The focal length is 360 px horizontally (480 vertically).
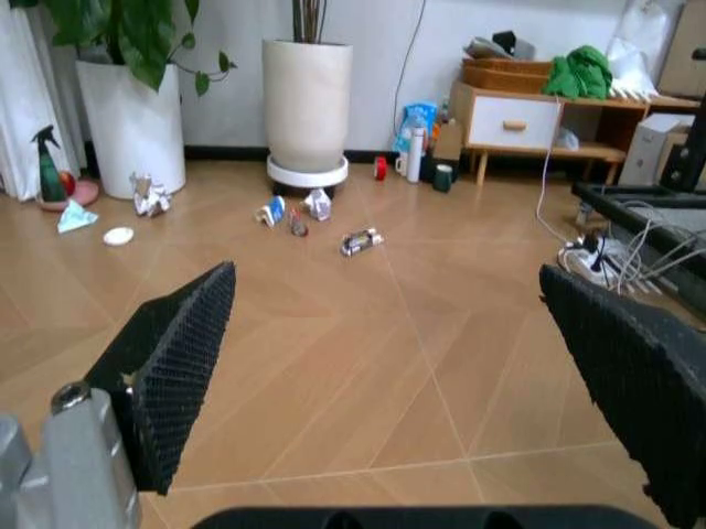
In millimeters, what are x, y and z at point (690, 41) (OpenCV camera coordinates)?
(1930, -940, 1975)

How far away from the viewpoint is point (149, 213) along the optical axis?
4.521ft

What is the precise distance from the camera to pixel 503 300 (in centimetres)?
111.7

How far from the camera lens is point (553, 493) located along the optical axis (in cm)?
64.7

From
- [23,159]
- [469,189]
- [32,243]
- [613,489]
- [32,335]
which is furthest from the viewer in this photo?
[469,189]

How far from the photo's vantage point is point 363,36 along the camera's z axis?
6.070 ft

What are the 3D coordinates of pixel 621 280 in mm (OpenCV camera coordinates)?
(943, 45, 1204)

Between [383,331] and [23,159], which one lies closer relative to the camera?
[383,331]

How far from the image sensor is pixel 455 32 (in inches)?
75.21

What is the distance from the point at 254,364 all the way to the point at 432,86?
163.6 cm

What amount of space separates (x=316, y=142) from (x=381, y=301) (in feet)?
2.229

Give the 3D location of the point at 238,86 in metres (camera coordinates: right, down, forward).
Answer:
(-0.584, -0.701, 1.857)

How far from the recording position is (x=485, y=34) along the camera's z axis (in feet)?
6.357

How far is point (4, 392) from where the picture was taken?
721 millimetres

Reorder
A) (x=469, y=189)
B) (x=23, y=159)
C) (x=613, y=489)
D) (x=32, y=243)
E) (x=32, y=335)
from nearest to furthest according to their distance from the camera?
1. (x=613, y=489)
2. (x=32, y=335)
3. (x=32, y=243)
4. (x=23, y=159)
5. (x=469, y=189)

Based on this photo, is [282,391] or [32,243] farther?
[32,243]

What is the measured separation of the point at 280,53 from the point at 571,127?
1827mm

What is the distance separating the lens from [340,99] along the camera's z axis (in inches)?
58.65

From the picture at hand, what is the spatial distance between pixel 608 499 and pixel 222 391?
0.776 meters

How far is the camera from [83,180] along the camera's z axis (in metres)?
1.617

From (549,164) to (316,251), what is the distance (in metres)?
1.716

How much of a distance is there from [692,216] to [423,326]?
1342 millimetres

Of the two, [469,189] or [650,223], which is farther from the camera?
[469,189]
